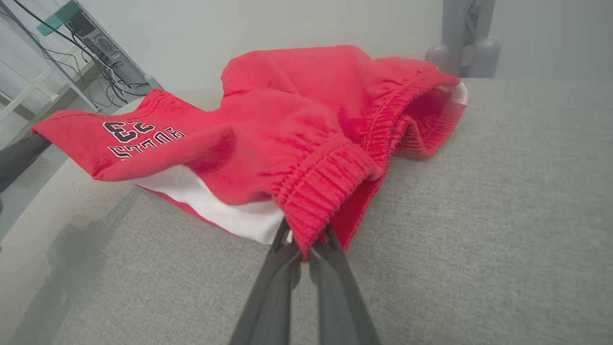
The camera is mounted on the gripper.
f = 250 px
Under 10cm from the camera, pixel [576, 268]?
no

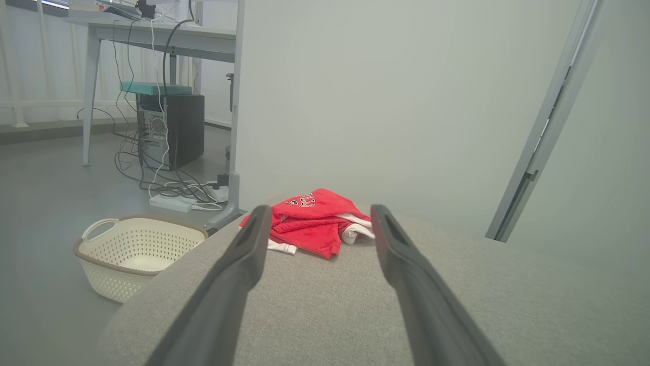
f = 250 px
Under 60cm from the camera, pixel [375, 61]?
no

